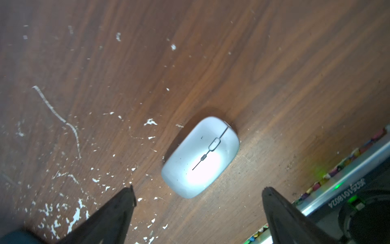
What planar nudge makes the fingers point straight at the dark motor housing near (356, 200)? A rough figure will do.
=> Right by 16 cm / down by 4 cm
